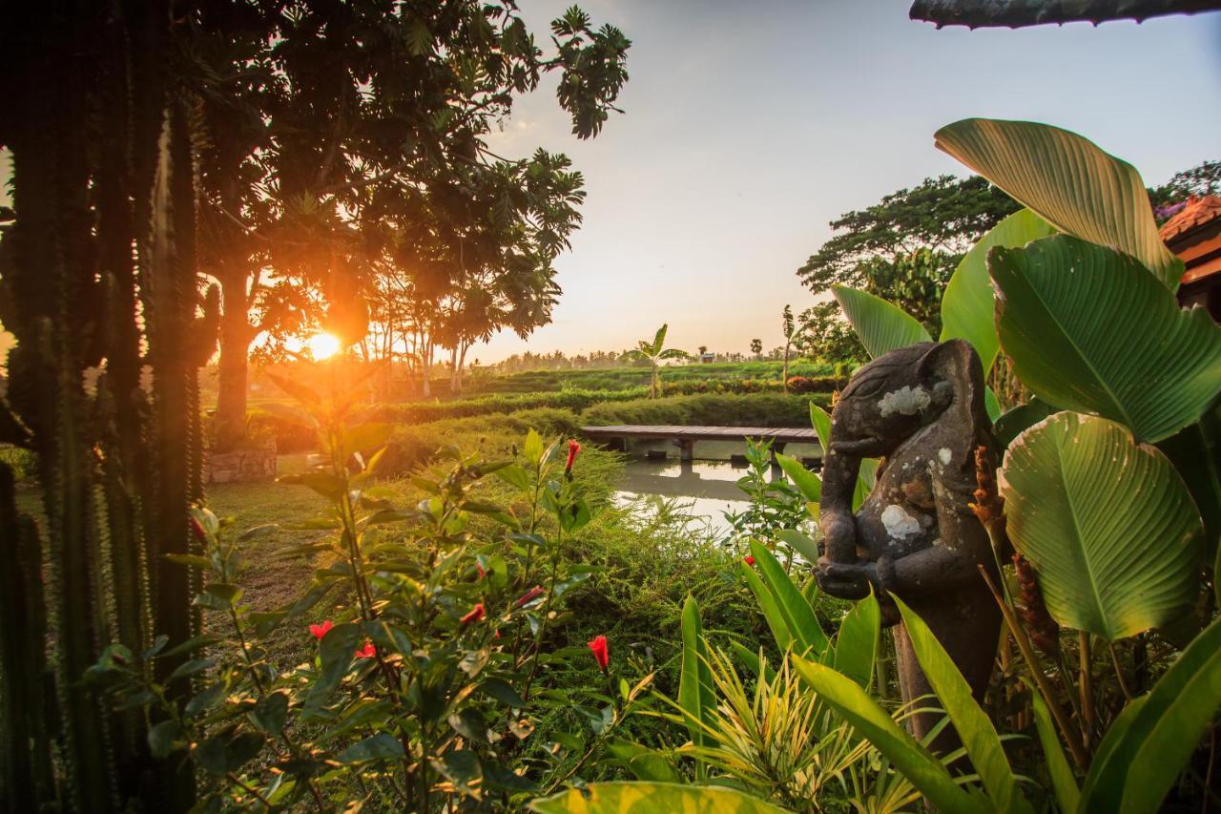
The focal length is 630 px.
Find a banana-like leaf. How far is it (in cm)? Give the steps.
Location: (651, 801)
Opposite edges: (531, 801), (783, 810)
Apparent size = √((783 − 531)² + (810 − 801)²) = 252 px
Physical size ≈ 39.3 cm
Depth = focal length × physical size ÷ apparent size = 630 × 39.3 ÷ 252 = 98.2 cm
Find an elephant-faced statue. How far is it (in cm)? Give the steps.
Location: (915, 505)
Opposite edges: (900, 351), (941, 747)
Apparent size = √((941 − 900)² + (747 − 351)²) = 398 px
Physical size ≈ 99.2 cm
Depth = focal length × physical size ÷ apparent size = 630 × 99.2 ÷ 398 = 157.0 cm
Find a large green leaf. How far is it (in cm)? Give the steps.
Location: (1065, 185)
Opposite edges: (958, 121), (1182, 263)
Apparent size = √((1182 − 958)² + (263 − 121)²) = 265 px
Physical size ≈ 59.7 cm
Depth = focal length × physical size ÷ apparent size = 630 × 59.7 ÷ 265 = 141.9 cm
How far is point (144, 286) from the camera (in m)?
1.402
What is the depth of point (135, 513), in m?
1.386
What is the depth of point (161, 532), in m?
1.401
